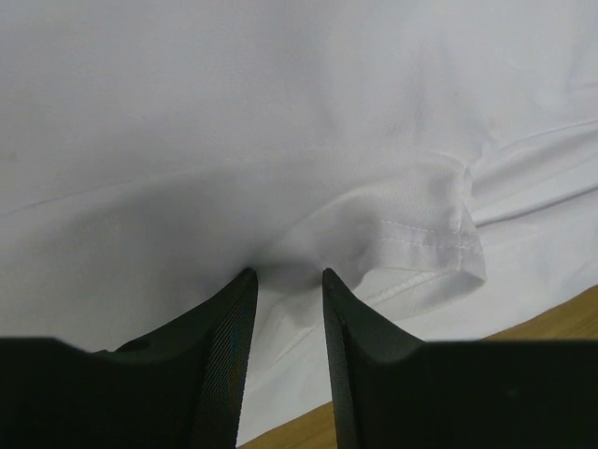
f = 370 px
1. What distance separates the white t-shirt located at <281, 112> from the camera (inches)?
4.8 in
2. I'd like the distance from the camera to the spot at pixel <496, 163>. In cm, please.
16.9 cm
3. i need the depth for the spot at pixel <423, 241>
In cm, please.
16.6 cm
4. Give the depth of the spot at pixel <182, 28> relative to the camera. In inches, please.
4.1 in
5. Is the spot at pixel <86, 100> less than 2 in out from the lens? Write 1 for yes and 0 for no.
0
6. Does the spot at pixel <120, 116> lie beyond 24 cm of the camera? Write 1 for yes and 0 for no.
0
